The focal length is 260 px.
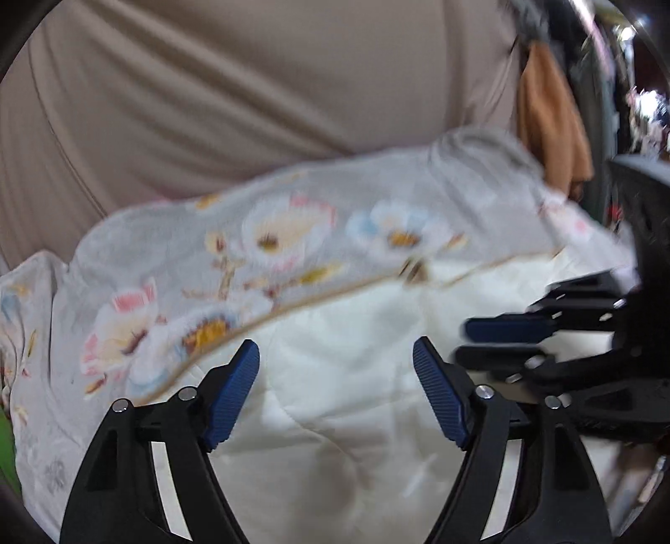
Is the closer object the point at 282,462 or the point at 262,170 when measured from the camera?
the point at 282,462

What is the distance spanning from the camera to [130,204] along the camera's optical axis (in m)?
0.47

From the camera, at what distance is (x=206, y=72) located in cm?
33.4

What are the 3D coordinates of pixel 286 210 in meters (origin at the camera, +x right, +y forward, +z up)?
(-0.082, 0.440, 0.112)

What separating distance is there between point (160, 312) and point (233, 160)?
0.36 m

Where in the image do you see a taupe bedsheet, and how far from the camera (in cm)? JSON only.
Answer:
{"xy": [210, 92], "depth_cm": 37.1}

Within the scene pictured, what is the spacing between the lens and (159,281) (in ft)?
1.18

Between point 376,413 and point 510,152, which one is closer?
point 376,413

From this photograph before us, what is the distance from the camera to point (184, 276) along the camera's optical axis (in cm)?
36.7

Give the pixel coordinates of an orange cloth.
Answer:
[549, 126]

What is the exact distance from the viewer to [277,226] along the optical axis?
0.42 m

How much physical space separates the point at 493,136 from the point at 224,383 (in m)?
0.74

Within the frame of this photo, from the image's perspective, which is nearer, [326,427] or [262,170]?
[326,427]

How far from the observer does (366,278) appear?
0.33m

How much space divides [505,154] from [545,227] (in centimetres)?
26.9

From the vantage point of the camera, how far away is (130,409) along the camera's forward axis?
6.0 centimetres

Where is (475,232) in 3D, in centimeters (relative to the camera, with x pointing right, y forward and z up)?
(23.9, 38.7, 7.2)

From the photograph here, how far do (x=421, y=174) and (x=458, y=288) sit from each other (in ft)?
1.15

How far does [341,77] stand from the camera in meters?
0.45
